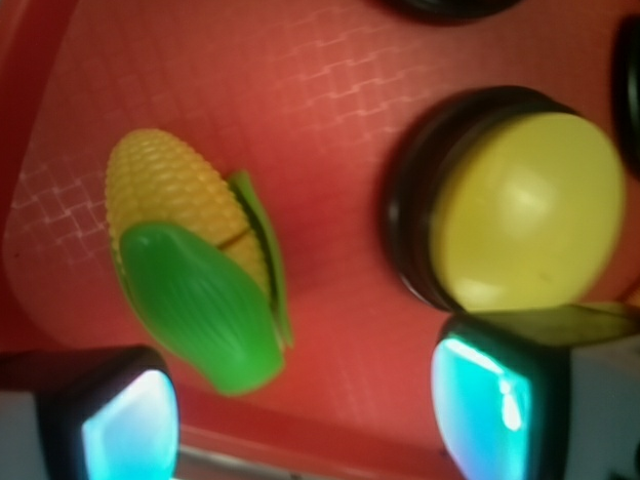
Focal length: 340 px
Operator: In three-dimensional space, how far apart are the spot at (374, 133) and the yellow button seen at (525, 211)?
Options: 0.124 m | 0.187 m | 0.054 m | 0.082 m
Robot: 0.054 m
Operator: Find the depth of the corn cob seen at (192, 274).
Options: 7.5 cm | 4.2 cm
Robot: 7.5 cm
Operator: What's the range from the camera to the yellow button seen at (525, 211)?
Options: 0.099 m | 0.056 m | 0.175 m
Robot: 0.099 m
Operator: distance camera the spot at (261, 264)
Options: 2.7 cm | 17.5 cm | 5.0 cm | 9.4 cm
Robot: 9.4 cm
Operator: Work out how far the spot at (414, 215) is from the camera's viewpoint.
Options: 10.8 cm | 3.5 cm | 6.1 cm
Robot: 10.8 cm
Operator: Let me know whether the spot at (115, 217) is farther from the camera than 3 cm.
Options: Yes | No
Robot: Yes
